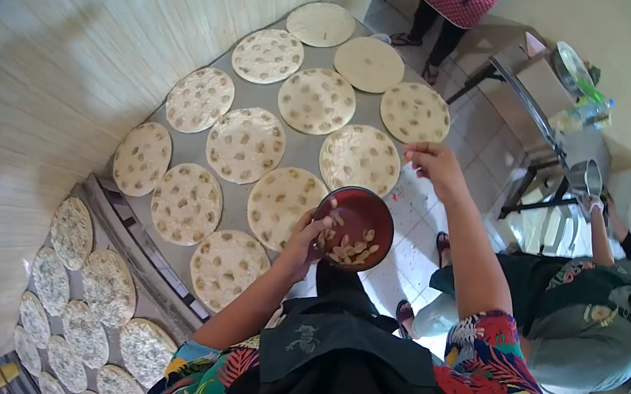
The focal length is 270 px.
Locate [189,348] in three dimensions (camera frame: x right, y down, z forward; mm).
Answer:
(-191, 211, 322)

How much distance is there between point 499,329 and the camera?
0.27 metres

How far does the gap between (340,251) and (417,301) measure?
1.12m

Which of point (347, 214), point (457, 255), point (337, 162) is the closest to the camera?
point (457, 255)

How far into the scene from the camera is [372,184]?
25.94 inches

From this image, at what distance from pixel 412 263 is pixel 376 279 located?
0.730 feet

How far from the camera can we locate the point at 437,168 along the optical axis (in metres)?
0.40

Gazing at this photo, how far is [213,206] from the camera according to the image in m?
0.63

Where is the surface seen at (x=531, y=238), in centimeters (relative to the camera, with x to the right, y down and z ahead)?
(142.2, 23.2, 137.7)

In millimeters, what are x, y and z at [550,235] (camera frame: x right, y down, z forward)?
(1583, 205, 1325)

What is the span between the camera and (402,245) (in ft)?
4.51

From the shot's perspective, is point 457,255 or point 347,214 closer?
point 457,255

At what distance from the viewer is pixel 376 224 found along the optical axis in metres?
0.50

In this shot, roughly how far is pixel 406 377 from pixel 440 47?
1793 mm

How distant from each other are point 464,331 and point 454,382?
0.478 feet

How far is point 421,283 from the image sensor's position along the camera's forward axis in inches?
54.07

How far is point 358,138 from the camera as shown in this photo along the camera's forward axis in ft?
2.24

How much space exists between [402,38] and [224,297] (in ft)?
5.60

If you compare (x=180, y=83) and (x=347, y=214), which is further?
(x=180, y=83)

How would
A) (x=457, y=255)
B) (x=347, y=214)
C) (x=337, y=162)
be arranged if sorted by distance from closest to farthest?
1. (x=457, y=255)
2. (x=347, y=214)
3. (x=337, y=162)

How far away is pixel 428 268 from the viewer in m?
1.39

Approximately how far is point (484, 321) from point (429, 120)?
55.5cm
